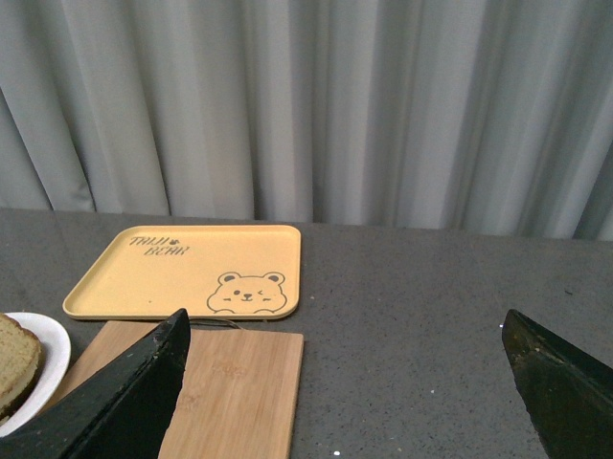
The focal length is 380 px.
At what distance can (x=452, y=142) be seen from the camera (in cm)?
61.6

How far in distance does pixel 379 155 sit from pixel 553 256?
32.9 cm

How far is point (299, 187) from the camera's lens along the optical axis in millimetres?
692

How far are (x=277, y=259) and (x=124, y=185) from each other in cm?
33.3

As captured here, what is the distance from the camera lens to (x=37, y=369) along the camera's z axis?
392 mm

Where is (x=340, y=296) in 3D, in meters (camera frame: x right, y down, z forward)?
(0.046, 0.087, 0.528)

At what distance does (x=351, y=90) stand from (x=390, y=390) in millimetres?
452

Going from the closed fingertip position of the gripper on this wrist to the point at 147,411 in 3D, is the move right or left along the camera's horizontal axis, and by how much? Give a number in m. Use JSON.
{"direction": "left", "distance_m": 0.041}

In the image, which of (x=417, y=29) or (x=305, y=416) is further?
(x=417, y=29)

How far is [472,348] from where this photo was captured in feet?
1.465

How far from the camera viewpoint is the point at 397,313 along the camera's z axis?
0.499 metres

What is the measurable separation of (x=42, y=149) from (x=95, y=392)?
0.757 metres

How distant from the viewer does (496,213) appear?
67.9 cm

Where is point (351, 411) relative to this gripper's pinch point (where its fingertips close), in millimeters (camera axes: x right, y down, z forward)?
(36, 154, 277)

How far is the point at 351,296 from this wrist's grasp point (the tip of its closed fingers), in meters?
0.436

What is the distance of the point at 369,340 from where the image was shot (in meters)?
0.458

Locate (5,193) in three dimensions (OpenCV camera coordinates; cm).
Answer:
(-59.4, -8.0, 74.3)

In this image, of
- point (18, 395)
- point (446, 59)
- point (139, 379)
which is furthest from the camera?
point (446, 59)

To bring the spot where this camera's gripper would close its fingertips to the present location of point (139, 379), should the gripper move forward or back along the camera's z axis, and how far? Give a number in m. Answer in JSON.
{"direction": "back", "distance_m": 0.026}

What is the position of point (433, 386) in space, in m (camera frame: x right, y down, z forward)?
(0.134, 0.162, 0.401)

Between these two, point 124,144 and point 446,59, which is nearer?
point 446,59

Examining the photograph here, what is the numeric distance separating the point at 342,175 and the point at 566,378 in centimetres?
63.4

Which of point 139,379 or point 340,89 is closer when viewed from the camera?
point 139,379

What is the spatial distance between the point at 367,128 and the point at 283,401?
442mm

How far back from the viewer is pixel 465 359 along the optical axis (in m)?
0.434

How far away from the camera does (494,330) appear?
18.62 inches

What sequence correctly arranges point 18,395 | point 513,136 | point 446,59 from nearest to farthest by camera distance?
1. point 18,395
2. point 446,59
3. point 513,136
